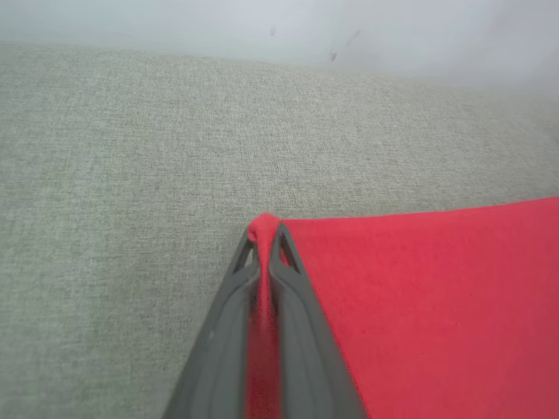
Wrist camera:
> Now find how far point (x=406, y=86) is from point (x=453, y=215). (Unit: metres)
They're about 0.103 metres apart.
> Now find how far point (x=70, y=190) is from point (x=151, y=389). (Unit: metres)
They're about 0.081 metres apart.
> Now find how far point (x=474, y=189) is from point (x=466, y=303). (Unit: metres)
They're about 0.067 metres apart.
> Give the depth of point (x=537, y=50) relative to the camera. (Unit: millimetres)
It's about 380 millimetres away.
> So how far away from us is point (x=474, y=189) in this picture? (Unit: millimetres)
159 millimetres.
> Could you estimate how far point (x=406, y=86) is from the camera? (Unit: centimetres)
The depth is 20.0 centimetres.
